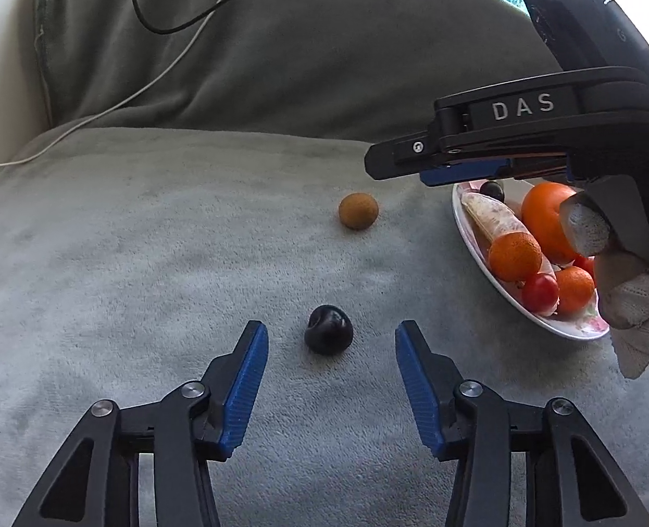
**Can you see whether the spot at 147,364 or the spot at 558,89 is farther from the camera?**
the spot at 147,364

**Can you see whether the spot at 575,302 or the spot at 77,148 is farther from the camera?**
the spot at 77,148

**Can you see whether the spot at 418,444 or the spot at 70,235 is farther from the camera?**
the spot at 70,235

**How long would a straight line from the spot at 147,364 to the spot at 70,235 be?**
4.3 inches

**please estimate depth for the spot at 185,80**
10.0 inches

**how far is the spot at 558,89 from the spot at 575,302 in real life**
7.0 inches

